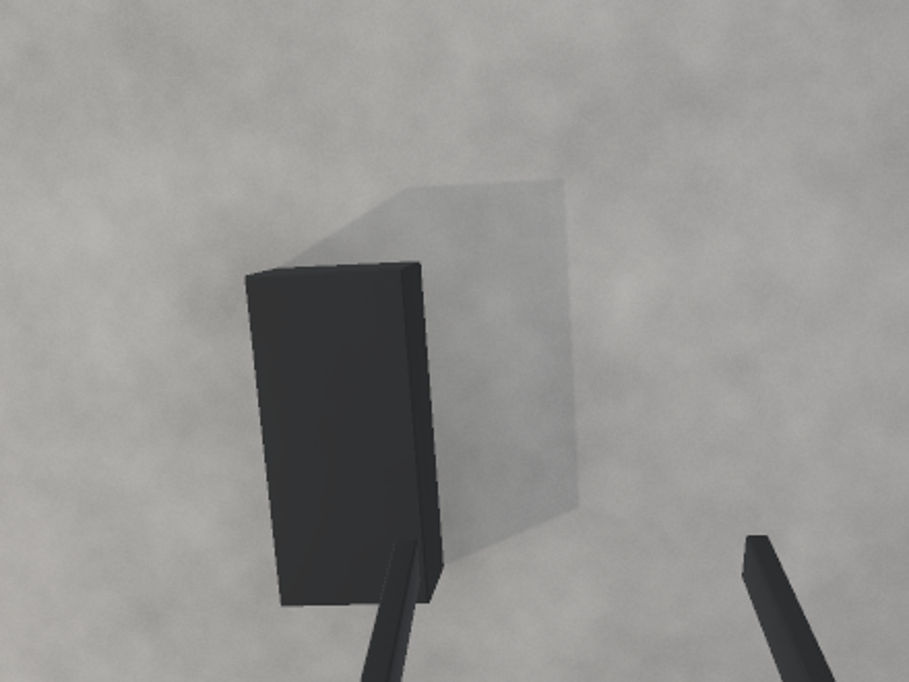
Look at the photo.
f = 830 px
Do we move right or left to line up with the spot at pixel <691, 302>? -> right
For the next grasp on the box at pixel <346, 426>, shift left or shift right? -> left
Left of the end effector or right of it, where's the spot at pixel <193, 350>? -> left
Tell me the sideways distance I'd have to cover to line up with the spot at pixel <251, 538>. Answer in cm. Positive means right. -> -12.1
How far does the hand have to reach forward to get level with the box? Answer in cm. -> 12.8
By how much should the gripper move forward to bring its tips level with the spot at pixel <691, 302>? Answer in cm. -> 15.7
